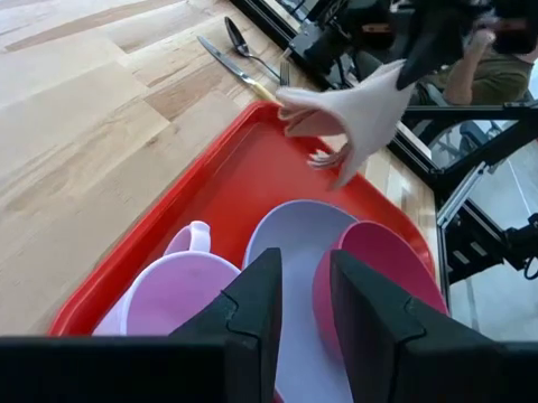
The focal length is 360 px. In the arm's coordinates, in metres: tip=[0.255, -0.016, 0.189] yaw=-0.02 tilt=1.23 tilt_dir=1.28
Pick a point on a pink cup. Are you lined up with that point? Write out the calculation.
Pink cup: pixel (373, 244)
Spot straight below the gripper: below the picture
Gap right in the picture ≈ 0.194 m
Gap up in the picture ≈ 0.174 m
Picture right, in the arm's axes = (cos(yaw), sin(yaw)) = (cos(-0.02), sin(-0.02)) = (1.000, -0.020)
Picture up, in the arm's axes = (-sin(yaw), cos(yaw)) = (0.020, 1.000)
Move = gap right × picture right + gap up × picture up = 0.194 × (1.000, -0.020) + 0.174 × (0.020, 1.000) = (0.197, 0.170) m
New position = tip + move = (0.255, -0.016) + (0.197, 0.170) = (0.452, 0.154) m
Length of the move = √(0.197² + 0.170²) = 0.260 m
Lined up (within 0.02 m)? 0.260 ≥ 0.02, so no
